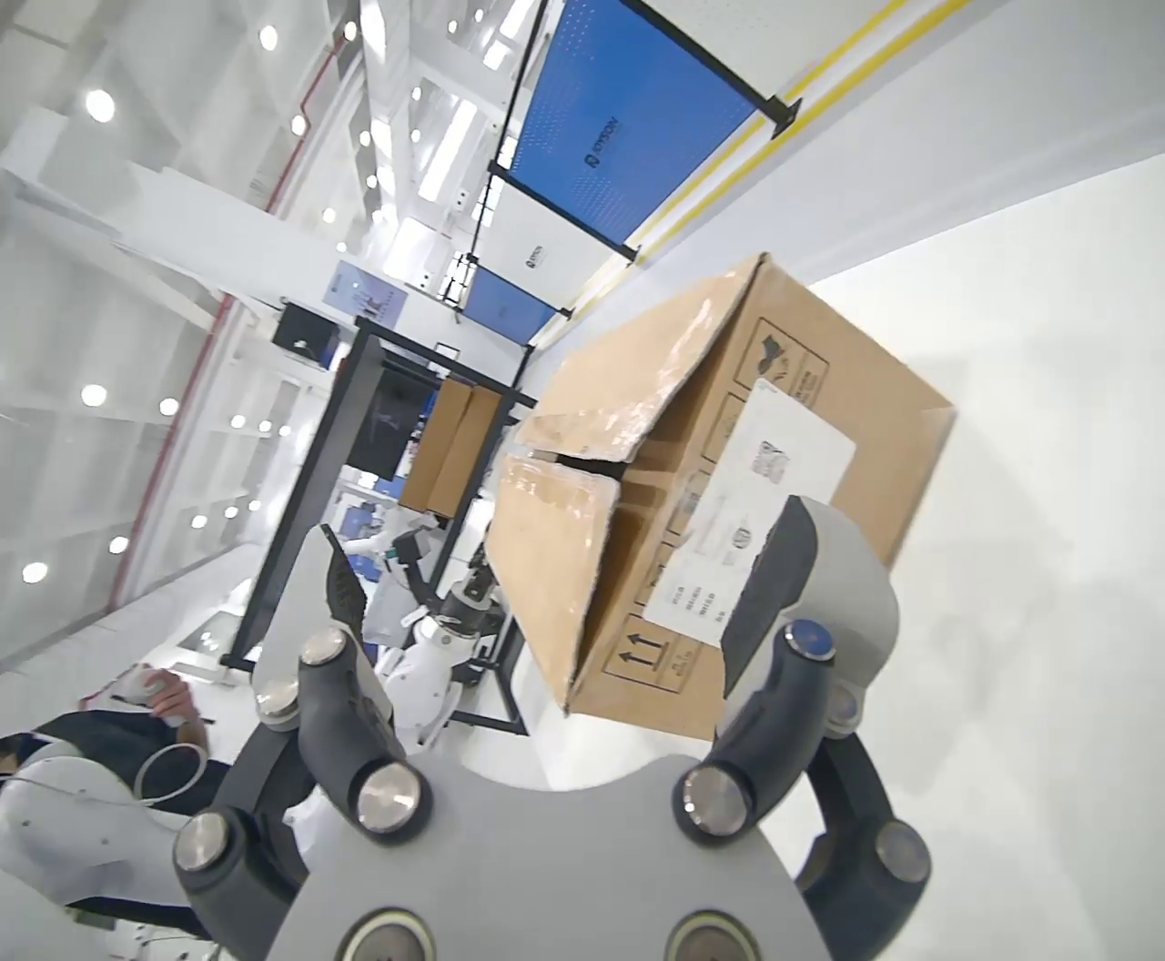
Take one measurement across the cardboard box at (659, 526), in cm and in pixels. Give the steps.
Physical size ≈ 25.7 cm
Edges: (531, 650), (861, 332)
Size in pixels = √((861 − 531)² + (650 − 332)²) = 458 px
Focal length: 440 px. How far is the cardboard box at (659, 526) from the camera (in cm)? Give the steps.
Distance from the camera = focal length × physical size ÷ size in pixels = 440 × 25.7 ÷ 458 = 24.7 cm
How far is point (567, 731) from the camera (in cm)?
54.0
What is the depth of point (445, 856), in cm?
5.1
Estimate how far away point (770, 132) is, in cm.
190.2
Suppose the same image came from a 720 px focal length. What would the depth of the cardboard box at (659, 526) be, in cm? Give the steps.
Distance from the camera = focal length × physical size ÷ size in pixels = 720 × 25.7 ÷ 458 = 40.4 cm
